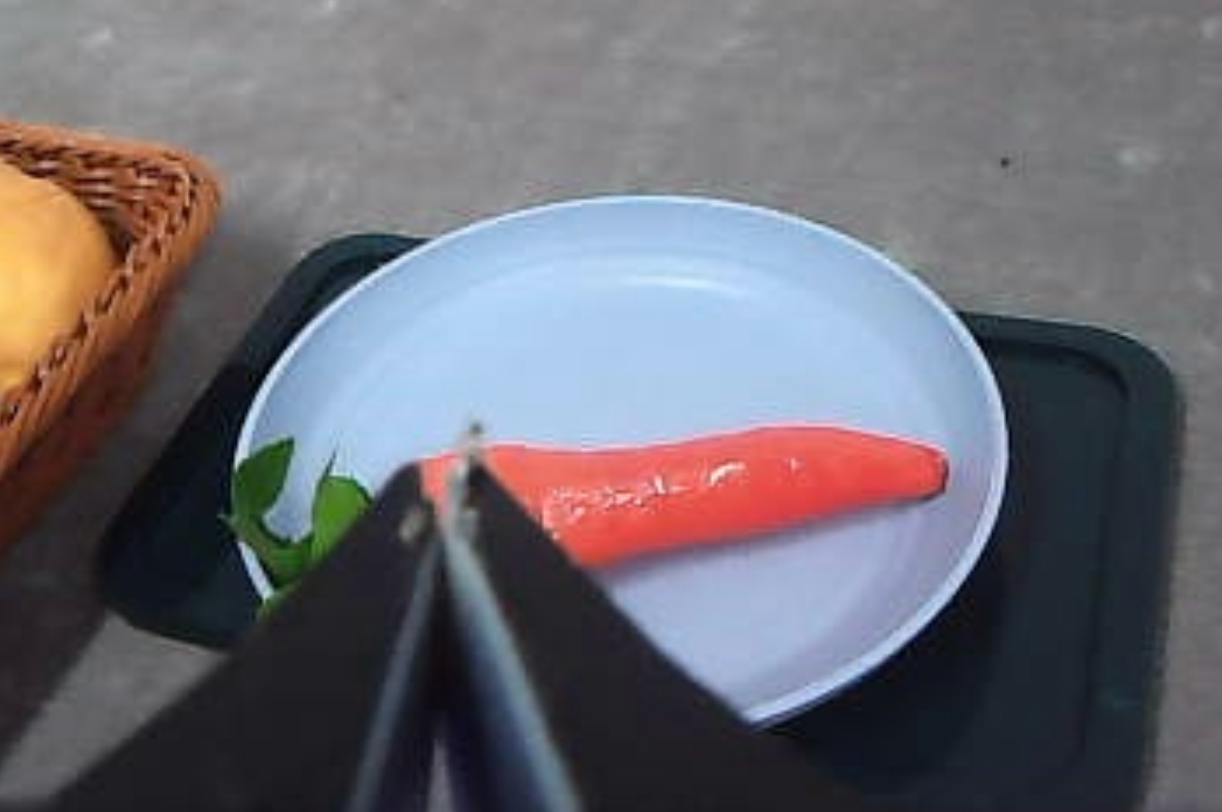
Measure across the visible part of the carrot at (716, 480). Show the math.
Physical size ≈ 2.6 cm
Edges: (714, 436), (721, 541)
Apparent size = √((721 − 714)² + (541 − 436)²) = 105 px
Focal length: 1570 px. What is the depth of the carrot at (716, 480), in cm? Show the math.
Distance from the camera = focal length × physical size / apparent size = 1570 × 2.6 / 105 = 38.9 cm
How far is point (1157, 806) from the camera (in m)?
0.34
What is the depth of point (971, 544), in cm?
36.0
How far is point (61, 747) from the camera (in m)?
0.40
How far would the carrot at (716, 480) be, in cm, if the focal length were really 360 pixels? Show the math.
Distance from the camera = focal length × physical size / apparent size = 360 × 2.6 / 105 = 8.9 cm
